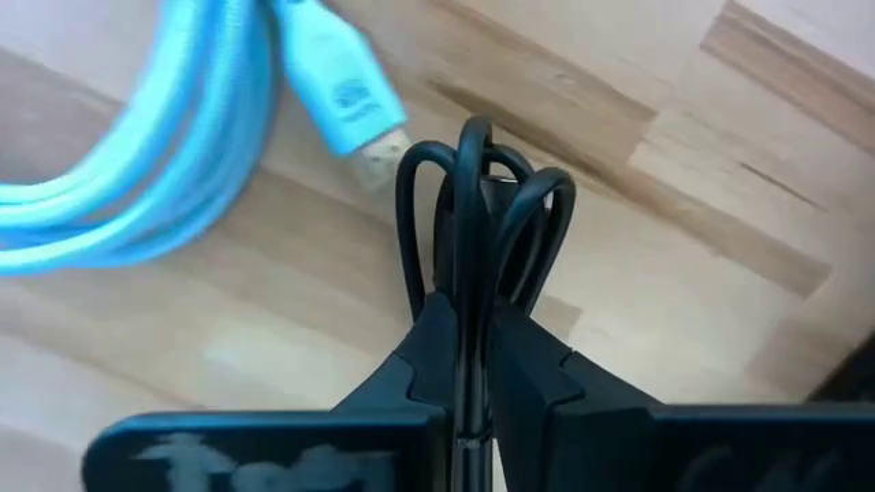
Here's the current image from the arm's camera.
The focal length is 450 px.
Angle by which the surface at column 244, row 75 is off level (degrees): 76 degrees
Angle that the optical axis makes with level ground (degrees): 68 degrees
